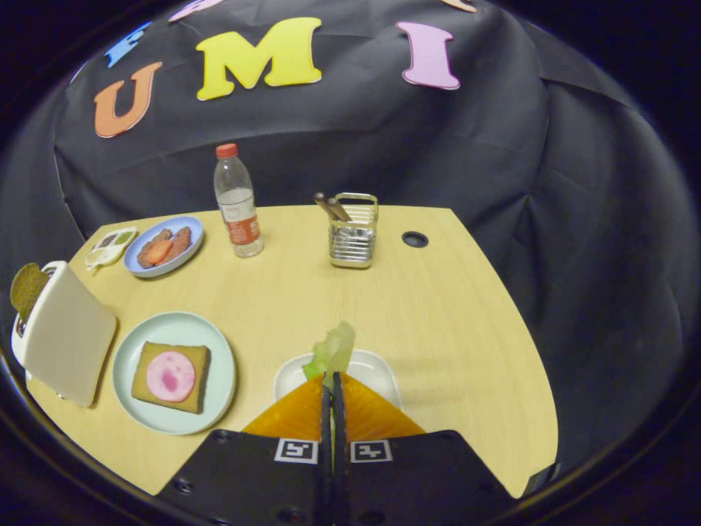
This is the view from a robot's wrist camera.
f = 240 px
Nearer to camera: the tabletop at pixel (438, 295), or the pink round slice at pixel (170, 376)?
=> The pink round slice
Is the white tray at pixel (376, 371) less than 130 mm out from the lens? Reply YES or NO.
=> NO
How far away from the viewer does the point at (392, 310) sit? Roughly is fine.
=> 352 mm
